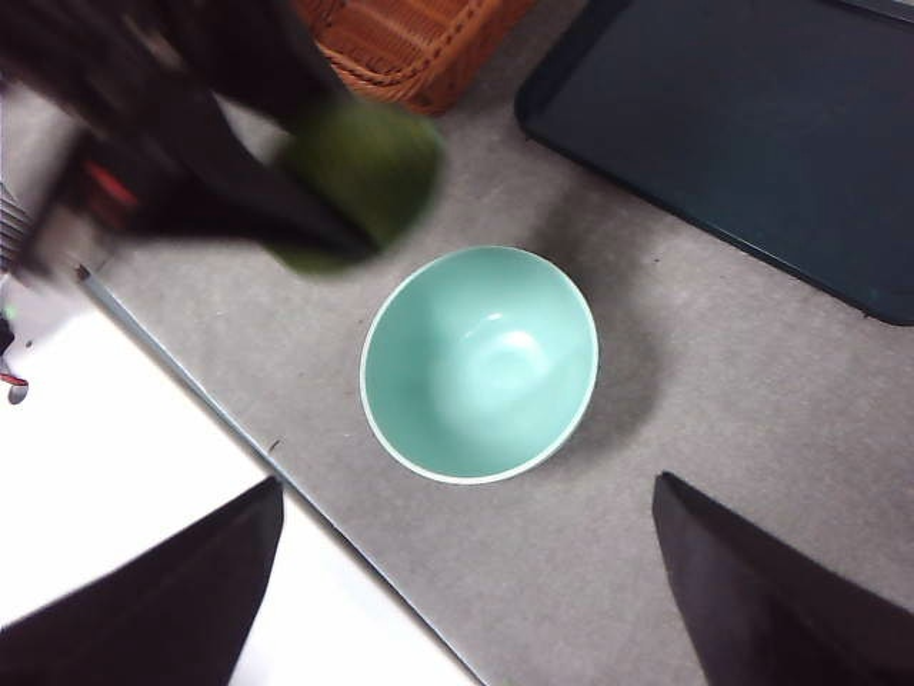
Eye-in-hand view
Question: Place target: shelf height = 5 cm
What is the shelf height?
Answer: The shelf height is 5 cm.

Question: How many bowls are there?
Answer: Just one

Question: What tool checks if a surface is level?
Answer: A spirit level

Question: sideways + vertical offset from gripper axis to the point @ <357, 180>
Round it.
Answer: Left: 3 cm, then up: 5 cm

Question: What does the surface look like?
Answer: It is a flat, mottled grey surface with a straight edge beside a bright white area.

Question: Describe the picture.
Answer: A dark gripper holds a blurry green object near a mint-coloured bowl, with a brown woven basket and a dark tray behind.

